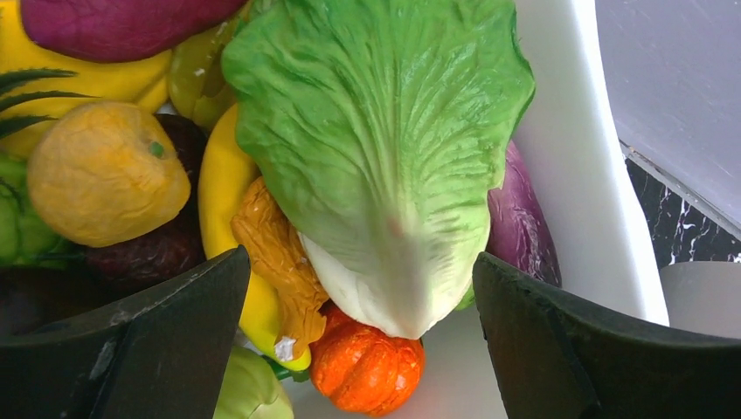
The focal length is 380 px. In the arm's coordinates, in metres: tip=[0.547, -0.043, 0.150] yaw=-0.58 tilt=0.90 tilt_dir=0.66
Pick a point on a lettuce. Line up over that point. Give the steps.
Lettuce: at (384, 85)
Going straight down, the gripper lands at: (343, 254)
Offset right in the image ≈ 0.007 m
Offset up in the image ≈ 0.067 m
Image right, in the arm's axes = (cos(yaw), sin(yaw)) = (cos(-0.58), sin(-0.58)) = (0.836, -0.548)
Image up, in the arm's axes = (-sin(yaw), cos(yaw)) = (0.548, 0.836)
Move = offset right × image right + offset up × image up = 0.007 × (0.836, -0.548) + 0.067 × (0.548, 0.836) = (0.043, 0.052) m
Target = tip + move = (0.547, -0.043) + (0.043, 0.052) = (0.590, 0.009) m
Length of the move = √(0.043² + 0.052²) = 0.067 m
Lined up to begin with (within 0.02 m)? 0.067 ≥ 0.02, so no
